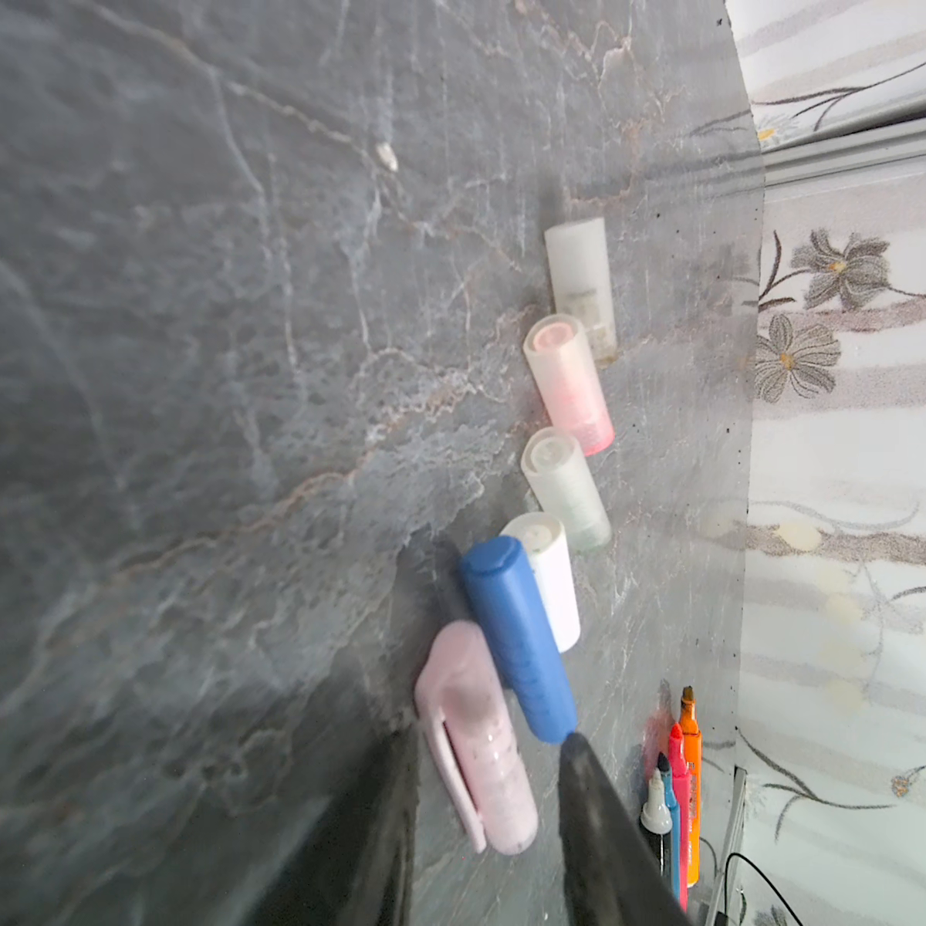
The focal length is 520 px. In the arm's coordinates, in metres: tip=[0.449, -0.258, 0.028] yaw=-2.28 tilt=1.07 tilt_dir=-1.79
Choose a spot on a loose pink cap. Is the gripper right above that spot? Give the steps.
Loose pink cap: at (477, 745)
Spot straight below the gripper: (452, 741)
Gap right in the image ~ 0.005 m
Gap up in the image ~ -0.003 m
Image right, in the arm's axes = (cos(yaw), sin(yaw)) = (cos(-2.28), sin(-2.28)) = (-0.651, -0.759)
Image up, in the arm's axes = (-sin(yaw), cos(yaw)) = (0.759, -0.651)
Move = gap right * image right + gap up * image up = 0.005 * (-0.651, -0.759) + (-0.003) * (0.759, -0.651) = (-0.006, -0.002) m
Goal = tip + move = (0.449, -0.258) + (-0.006, -0.002) = (0.443, -0.260) m
Length of the move = sqrt((-0.006)**2 + (-0.002)**2) = 0.006 m
Lined up (within 0.02 m)? 0.006 < 0.02, so yes
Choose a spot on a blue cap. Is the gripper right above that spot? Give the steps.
Blue cap: at (513, 633)
Spot straight below the gripper: (452, 741)
Gap right in the image ~ 0.013 m
Gap up in the image ~ 0.017 m
Image right, in the arm's axes = (cos(yaw), sin(yaw)) = (cos(-2.28), sin(-2.28)) = (-0.651, -0.759)
Image up, in the arm's axes = (-sin(yaw), cos(yaw)) = (0.759, -0.651)
Move = gap right * image right + gap up * image up = 0.013 * (-0.651, -0.759) + 0.017 * (0.759, -0.651) = (0.004, -0.021) m
Goal = tip + move = (0.449, -0.258) + (0.004, -0.021) = (0.453, -0.279) m
Length of the move = sqrt(0.004**2 + (-0.021)**2) = 0.021 m
Lined up (within 0.02 m)? 0.021 >= 0.02, so no
